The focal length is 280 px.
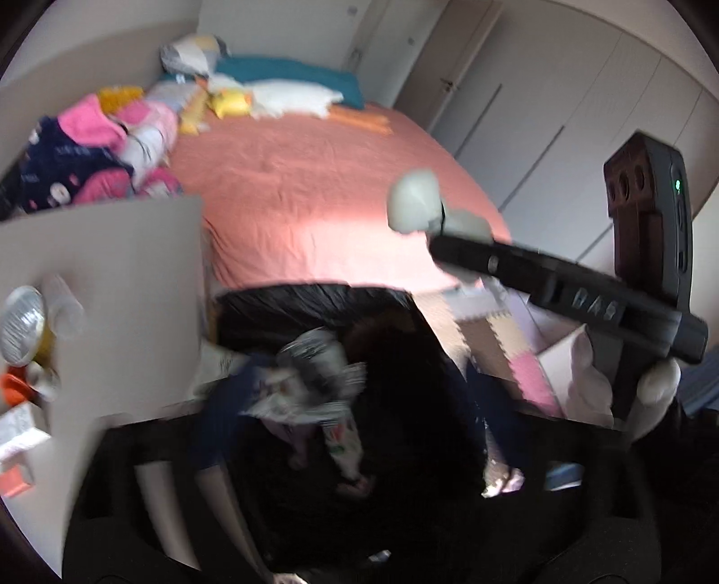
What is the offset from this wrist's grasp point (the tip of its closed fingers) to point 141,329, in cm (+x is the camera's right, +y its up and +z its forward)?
(-20.2, -0.5, 6.3)

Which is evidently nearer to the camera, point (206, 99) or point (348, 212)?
point (348, 212)

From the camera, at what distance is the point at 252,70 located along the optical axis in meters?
1.19

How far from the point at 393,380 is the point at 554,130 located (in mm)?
2104

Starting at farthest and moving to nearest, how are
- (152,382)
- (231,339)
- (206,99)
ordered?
(206,99), (231,339), (152,382)

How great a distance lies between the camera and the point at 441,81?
2089mm

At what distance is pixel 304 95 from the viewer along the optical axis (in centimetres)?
120.0

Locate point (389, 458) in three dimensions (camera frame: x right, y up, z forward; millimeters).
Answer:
(55, -329, 453)

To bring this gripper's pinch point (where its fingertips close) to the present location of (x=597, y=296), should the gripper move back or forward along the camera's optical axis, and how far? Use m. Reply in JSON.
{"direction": "back", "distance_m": 0.051}

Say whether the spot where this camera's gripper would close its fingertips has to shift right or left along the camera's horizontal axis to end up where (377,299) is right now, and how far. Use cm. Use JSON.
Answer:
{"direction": "right", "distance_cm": 2.7}

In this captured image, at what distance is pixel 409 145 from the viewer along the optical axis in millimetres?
1495

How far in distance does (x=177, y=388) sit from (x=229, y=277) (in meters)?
0.70

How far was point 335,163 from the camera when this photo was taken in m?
1.06

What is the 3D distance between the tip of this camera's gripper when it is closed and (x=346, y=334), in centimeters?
38.5

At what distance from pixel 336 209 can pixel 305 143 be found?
45.2 cm

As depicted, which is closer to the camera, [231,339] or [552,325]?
[231,339]

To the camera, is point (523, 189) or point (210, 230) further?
point (523, 189)

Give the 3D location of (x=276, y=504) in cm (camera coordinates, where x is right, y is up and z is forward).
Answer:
(-13.8, -35.8, 33.4)

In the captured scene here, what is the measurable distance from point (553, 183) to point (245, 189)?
1.95 m

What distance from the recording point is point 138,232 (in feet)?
0.80

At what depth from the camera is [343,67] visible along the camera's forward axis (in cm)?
224.3

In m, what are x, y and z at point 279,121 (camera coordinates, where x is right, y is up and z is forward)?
(-0.400, 0.814, 1.151)

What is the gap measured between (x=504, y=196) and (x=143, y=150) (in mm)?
2273

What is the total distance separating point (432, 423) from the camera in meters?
0.44

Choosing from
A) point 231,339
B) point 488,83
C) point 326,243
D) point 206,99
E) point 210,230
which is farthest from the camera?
point 488,83

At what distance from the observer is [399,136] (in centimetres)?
153.1

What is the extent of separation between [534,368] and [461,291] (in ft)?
2.32
